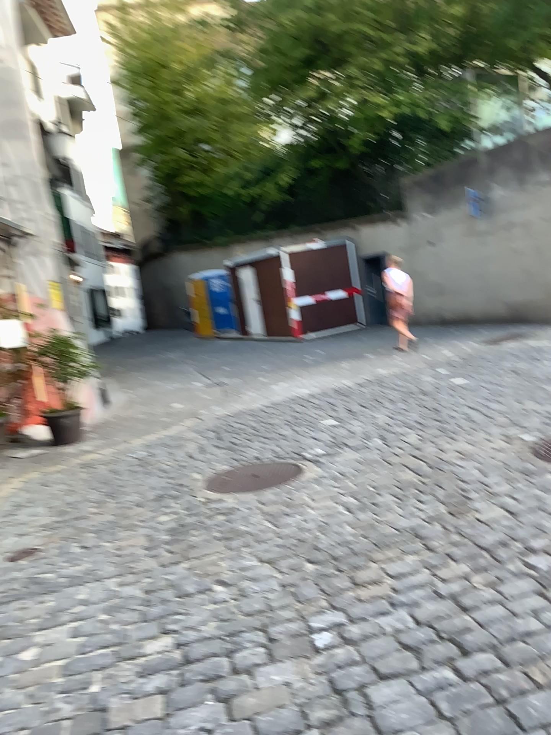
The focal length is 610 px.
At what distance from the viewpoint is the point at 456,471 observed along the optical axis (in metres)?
3.75

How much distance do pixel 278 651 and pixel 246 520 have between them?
136cm

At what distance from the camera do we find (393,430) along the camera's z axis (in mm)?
4961

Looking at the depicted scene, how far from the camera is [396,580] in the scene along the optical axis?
2.57 meters

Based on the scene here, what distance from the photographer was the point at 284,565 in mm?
2875

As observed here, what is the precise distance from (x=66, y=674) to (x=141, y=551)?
1.05 metres

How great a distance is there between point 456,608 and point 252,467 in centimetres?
240

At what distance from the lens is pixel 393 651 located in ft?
6.84

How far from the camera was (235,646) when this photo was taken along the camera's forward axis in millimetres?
2264

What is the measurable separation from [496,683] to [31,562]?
99.6 inches

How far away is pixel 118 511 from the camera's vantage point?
4.05 meters

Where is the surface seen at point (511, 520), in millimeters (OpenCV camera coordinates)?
(1147, 776, 2955)

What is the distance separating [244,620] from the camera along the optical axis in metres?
2.44

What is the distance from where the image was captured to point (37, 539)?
3.75 m

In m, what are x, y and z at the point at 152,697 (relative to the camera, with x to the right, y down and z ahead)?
(-0.41, 1.13, 2.04)

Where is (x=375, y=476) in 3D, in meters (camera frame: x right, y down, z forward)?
(0.65, 0.75, 3.92)
